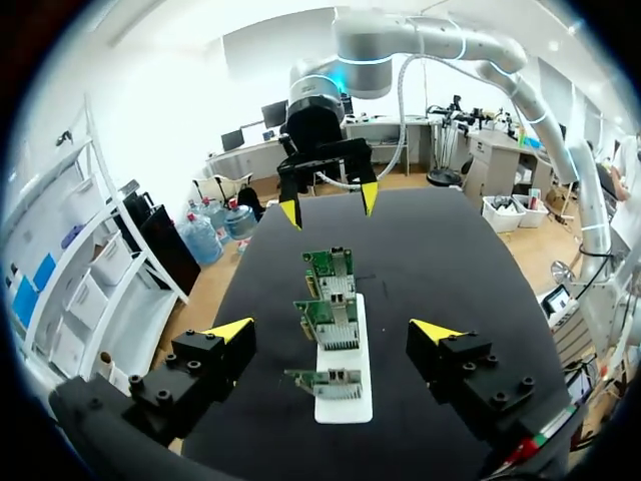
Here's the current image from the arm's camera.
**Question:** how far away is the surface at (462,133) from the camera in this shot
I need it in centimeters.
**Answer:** 162.0 centimeters

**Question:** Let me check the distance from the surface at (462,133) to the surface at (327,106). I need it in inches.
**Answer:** 85.2 inches

